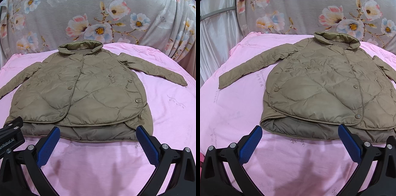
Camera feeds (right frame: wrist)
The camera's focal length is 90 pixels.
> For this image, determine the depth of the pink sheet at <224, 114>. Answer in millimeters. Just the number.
234
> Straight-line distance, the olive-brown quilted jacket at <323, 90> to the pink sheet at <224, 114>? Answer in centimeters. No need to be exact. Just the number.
32
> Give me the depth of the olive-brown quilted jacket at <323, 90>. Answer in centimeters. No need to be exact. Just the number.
21
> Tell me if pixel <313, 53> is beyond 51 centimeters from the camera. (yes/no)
no
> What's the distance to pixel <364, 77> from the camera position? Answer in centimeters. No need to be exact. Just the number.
25
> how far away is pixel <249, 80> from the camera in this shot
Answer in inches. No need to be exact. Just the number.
13
